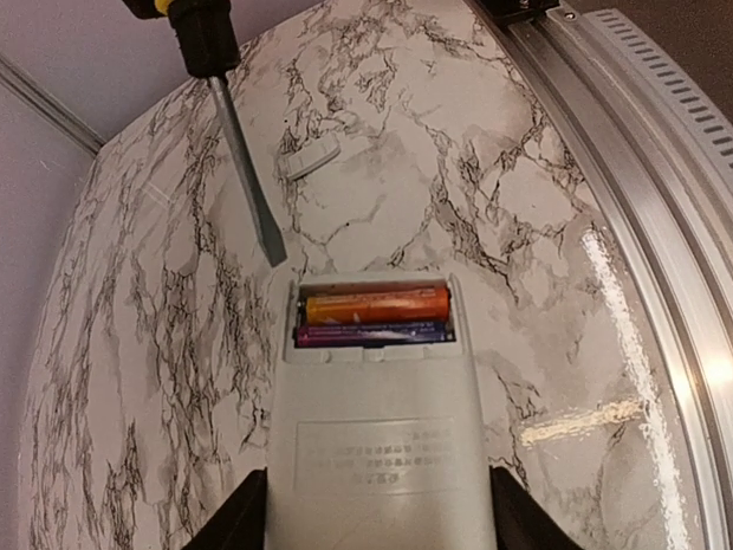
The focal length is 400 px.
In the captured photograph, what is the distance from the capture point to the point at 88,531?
0.868 ft

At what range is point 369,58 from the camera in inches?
14.53

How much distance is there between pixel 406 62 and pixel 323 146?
0.117 metres

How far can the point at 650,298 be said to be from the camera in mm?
172

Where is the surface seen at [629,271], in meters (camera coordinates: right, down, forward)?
(0.141, -0.003, 0.183)

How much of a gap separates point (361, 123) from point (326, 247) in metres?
0.121

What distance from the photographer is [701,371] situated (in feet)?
0.475

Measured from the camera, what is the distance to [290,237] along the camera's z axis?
0.978 ft

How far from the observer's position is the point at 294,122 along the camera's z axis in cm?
36.9

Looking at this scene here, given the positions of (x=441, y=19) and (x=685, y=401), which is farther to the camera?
(x=441, y=19)

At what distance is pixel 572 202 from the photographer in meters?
0.214

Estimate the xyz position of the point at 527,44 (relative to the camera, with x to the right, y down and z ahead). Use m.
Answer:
(0.138, -0.200, 0.288)

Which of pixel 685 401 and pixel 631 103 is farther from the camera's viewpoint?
pixel 631 103

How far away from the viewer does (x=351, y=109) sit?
33.9 cm

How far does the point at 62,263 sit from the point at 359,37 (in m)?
0.553

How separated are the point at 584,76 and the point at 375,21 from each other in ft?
0.865

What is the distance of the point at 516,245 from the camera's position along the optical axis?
21.9 cm

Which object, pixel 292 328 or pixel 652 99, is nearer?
pixel 292 328

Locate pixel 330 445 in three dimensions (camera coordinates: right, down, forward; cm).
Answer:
(-0.9, 3.9, 8.7)

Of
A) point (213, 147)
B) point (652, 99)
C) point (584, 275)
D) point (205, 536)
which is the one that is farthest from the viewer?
point (213, 147)

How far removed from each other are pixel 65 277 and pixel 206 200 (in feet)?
1.054

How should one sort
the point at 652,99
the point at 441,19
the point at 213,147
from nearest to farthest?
the point at 652,99 < the point at 441,19 < the point at 213,147

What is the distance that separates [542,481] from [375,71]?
1.179ft
